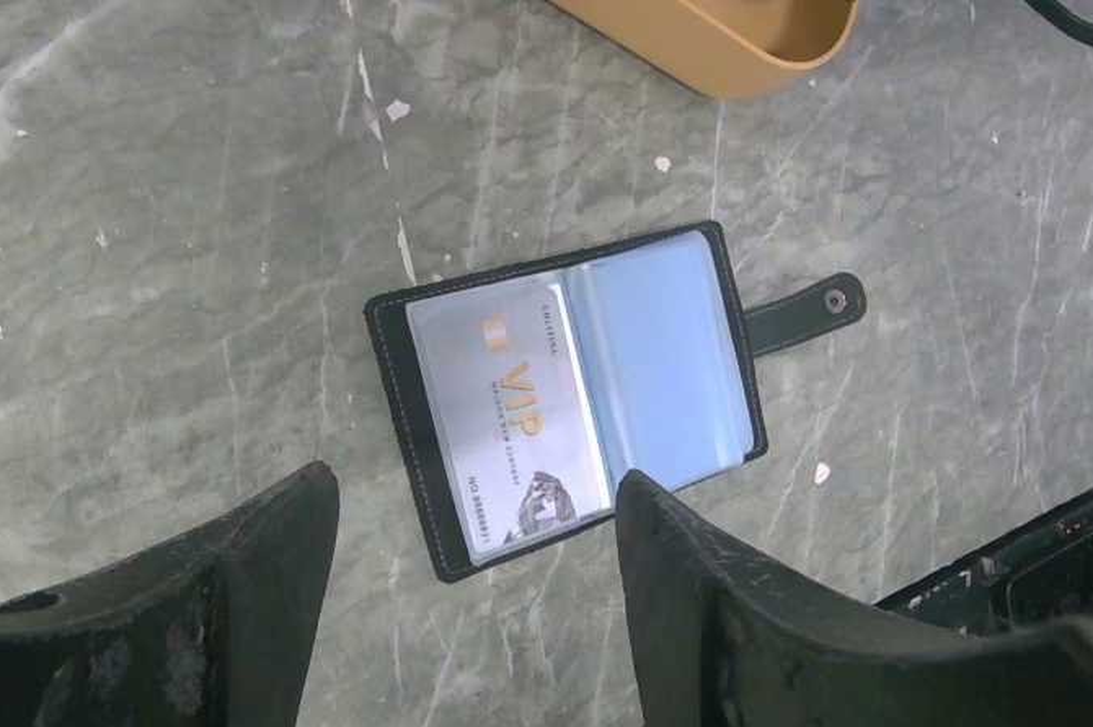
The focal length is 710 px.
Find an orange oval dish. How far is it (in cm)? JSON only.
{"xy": [733, 48], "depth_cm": 25.9}
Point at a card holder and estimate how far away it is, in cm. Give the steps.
Position in the image: (565, 359)
Edge pixels: (598, 247), (663, 483)
Span in pixels = sqrt((663 - 598)^2 + (483 - 247)^2) = 245 px
Actual span ≈ 9.6 cm
Depth = focal length * actual span / span in pixels = 710 * 9.6 / 245 = 27.8 cm
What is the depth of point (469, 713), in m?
0.258
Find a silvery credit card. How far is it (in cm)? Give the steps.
Position in the image: (493, 333)
Edge pixels: (480, 287), (543, 535)
Span in pixels = sqrt((543 - 480)^2 + (535 - 287)^2) = 256 px
Actual span ≈ 9.3 cm
Depth = focal length * actual span / span in pixels = 710 * 9.3 / 256 = 25.8 cm
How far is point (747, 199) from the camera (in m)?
0.309
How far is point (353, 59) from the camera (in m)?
0.240
